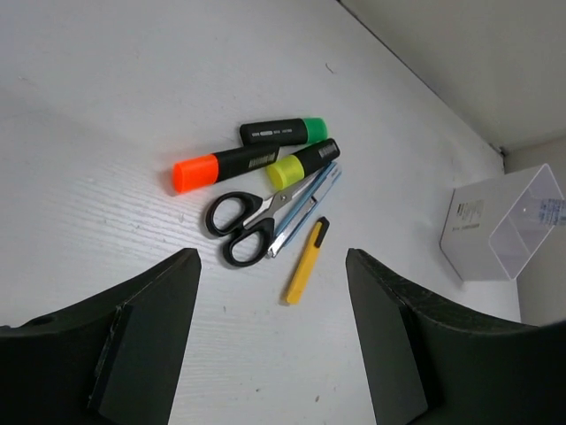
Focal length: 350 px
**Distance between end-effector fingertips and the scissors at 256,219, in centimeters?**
16 cm

